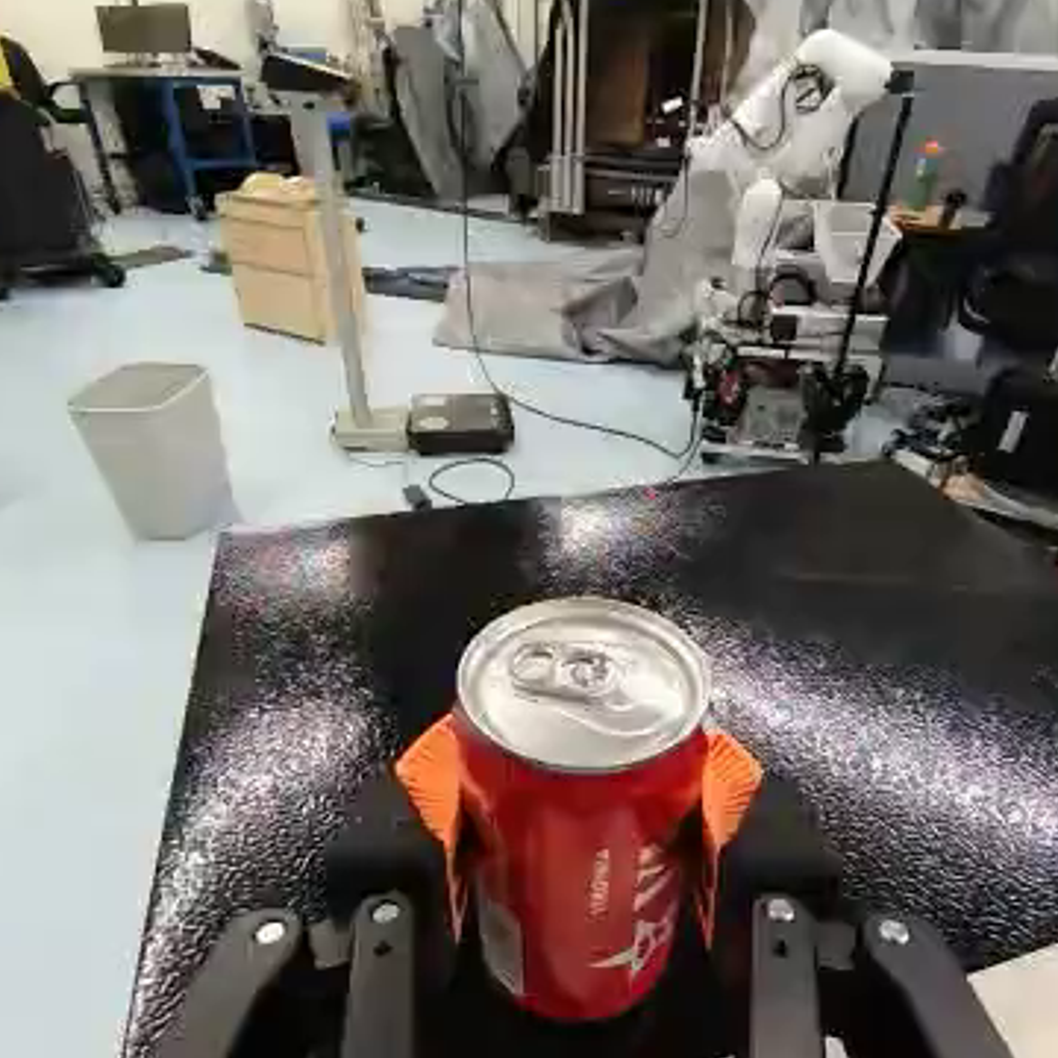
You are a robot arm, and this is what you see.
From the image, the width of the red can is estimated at 51 millimetres.
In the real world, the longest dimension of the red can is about 117 millimetres.
